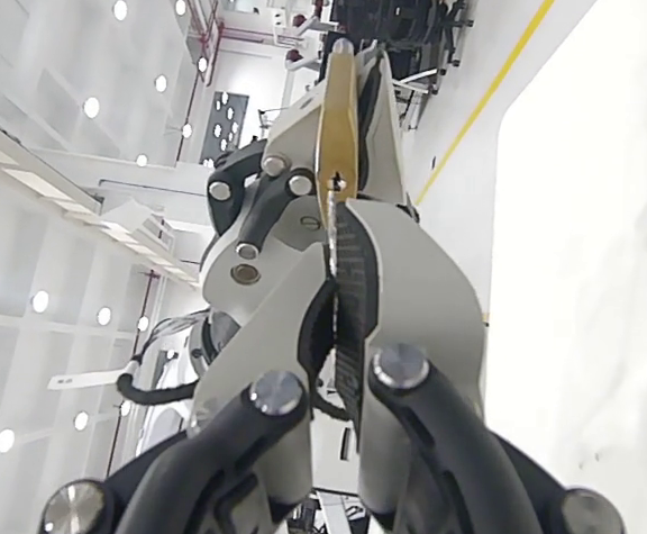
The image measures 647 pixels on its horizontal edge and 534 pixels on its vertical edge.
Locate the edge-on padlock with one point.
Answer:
(340,114)

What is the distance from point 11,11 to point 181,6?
3.16m

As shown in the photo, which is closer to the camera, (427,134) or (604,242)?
(604,242)

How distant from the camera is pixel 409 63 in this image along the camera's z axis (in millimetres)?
4932

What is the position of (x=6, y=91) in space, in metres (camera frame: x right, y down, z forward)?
(-2.657, -1.492, 4.277)

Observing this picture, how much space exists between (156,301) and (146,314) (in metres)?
0.21

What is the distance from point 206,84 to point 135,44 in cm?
103.4

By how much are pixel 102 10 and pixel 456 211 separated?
176.66 inches

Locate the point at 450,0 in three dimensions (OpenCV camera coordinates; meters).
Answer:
(1.128, -2.315, 4.477)

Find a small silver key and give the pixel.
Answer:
[334,234]

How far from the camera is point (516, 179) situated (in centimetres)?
56.6

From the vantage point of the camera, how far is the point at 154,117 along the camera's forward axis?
22.304ft

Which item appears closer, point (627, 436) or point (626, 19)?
point (627, 436)

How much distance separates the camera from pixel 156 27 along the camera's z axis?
21.745 ft

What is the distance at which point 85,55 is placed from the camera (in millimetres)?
5396

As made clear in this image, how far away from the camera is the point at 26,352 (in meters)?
4.83

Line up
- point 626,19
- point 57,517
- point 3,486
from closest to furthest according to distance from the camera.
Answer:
point 57,517 < point 626,19 < point 3,486

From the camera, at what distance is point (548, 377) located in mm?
449

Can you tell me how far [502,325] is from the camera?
566 millimetres
